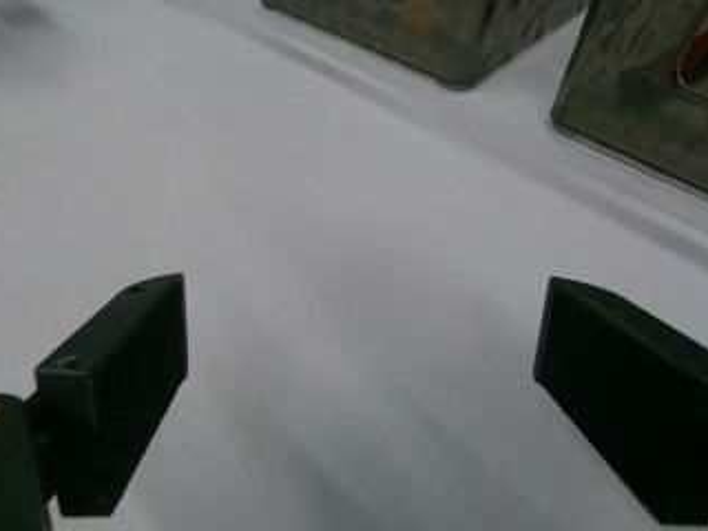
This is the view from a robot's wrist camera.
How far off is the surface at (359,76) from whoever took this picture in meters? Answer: 0.232 m
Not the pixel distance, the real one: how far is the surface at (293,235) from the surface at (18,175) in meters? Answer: 0.127 m
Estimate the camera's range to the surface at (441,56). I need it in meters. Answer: 0.216 m
